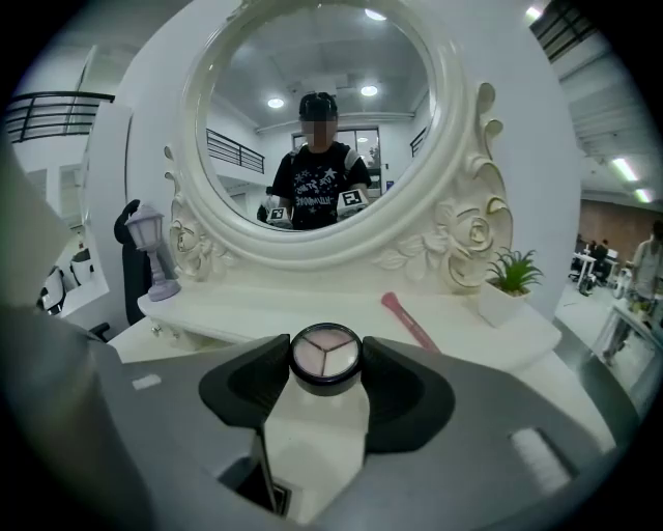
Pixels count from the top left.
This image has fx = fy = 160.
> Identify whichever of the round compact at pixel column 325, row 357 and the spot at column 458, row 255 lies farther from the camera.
Probably the spot at column 458, row 255.
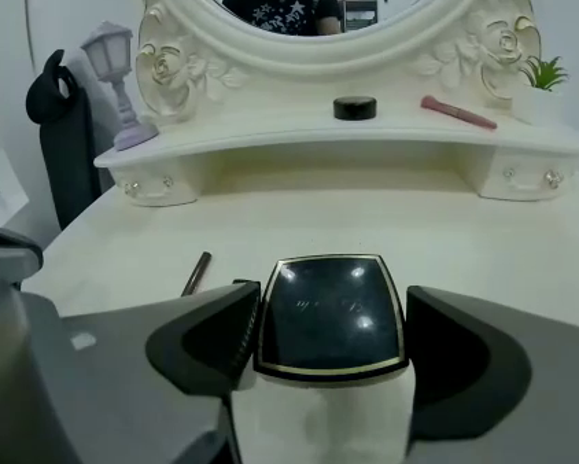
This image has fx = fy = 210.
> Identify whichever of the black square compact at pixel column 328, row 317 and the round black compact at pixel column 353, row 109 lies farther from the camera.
Probably the round black compact.
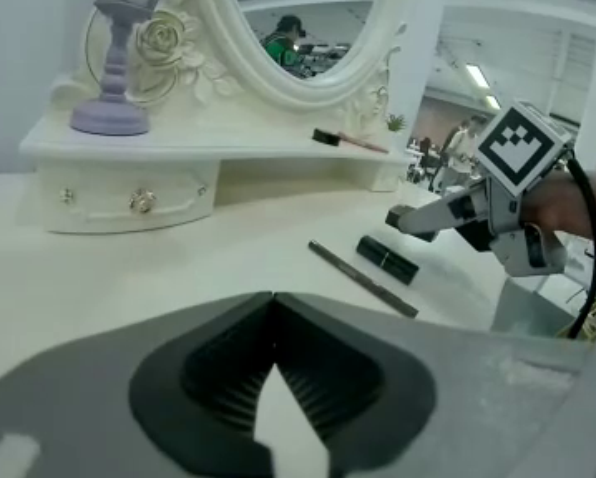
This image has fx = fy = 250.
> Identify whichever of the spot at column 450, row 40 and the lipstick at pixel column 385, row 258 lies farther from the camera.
Probably the spot at column 450, row 40.
